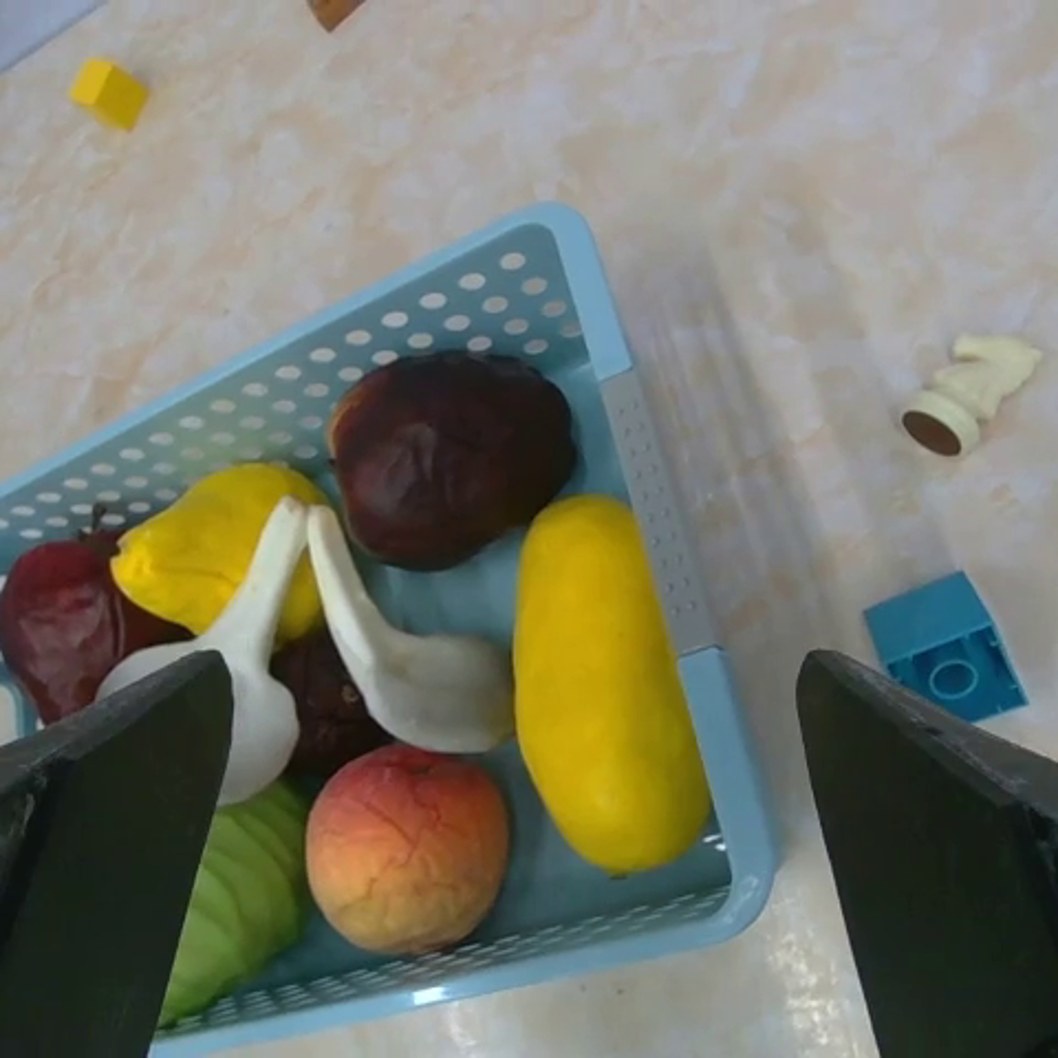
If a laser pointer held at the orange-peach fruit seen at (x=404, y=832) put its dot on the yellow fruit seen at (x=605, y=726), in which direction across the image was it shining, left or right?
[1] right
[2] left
[1] right
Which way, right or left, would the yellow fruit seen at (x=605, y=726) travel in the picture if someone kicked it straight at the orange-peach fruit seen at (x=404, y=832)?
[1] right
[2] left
[2] left
